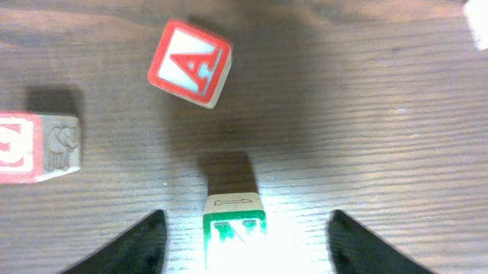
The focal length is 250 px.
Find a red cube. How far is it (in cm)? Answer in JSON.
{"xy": [34, 148], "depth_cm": 10.8}
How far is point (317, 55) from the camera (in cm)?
14.4
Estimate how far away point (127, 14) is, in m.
0.14
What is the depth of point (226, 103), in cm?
14.2
